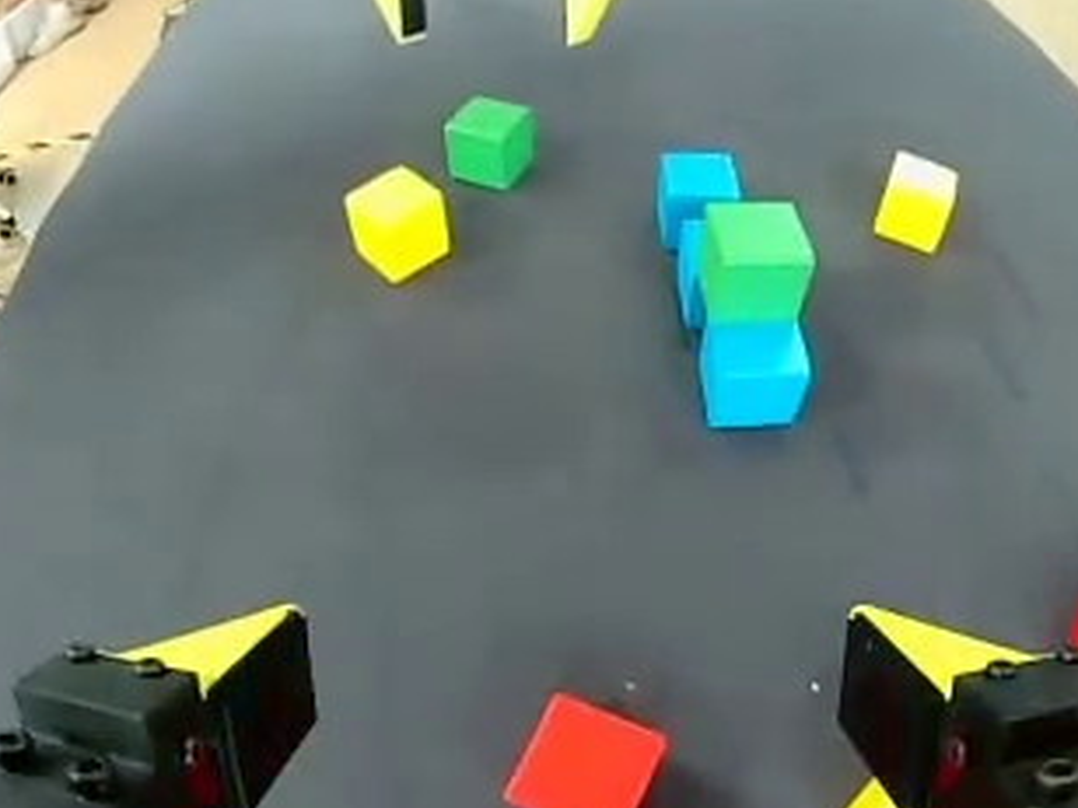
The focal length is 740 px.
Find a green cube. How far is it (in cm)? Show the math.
Pixel: (491, 138)
Edge pixels: (446, 143), (533, 143)
Span in pixels = 533 − 446 = 87 px
Real span ≈ 4.0 cm
Distance from the camera = focal length × real span / span in pixels = 740 × 4.0 / 87 = 34.0 cm
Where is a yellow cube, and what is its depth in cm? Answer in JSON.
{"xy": [397, 218], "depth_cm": 27.8}
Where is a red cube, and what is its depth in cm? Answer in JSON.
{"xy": [586, 771], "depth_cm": 15.6}
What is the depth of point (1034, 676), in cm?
6.9
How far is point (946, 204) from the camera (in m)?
0.29
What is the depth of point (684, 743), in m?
0.19
